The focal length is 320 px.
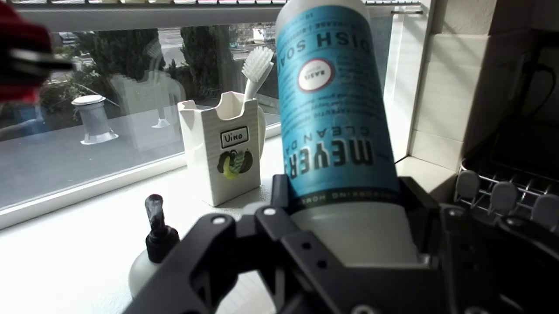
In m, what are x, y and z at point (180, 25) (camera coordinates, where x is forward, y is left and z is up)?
(0.367, 0.117, 0.152)

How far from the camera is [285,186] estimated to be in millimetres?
147

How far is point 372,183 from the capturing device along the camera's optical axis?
13.6 cm

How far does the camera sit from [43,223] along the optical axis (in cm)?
55.0

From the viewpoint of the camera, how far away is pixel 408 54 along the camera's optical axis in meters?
0.687

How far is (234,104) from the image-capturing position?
0.602 metres

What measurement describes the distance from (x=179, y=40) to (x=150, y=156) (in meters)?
0.293

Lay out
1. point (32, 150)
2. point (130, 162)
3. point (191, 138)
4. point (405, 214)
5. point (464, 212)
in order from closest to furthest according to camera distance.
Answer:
point (464, 212)
point (405, 214)
point (191, 138)
point (32, 150)
point (130, 162)

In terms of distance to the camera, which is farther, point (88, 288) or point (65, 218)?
point (65, 218)

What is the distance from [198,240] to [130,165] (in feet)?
2.233

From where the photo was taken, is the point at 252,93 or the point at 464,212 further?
the point at 252,93

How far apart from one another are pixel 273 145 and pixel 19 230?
21.11 inches

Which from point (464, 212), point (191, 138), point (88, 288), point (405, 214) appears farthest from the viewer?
point (191, 138)

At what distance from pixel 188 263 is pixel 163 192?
572 millimetres

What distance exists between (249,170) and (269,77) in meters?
0.374

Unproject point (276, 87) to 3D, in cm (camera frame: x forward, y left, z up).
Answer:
(89.0, 1.7, 19.7)

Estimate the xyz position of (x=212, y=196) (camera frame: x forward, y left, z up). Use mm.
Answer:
(560, 121, -67)

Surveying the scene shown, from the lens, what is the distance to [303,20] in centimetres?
16.9

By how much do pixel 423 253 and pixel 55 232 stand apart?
58.8cm

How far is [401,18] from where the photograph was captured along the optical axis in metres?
0.671

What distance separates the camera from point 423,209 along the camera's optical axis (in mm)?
133

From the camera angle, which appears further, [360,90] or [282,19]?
[282,19]

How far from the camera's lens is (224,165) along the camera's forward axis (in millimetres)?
552
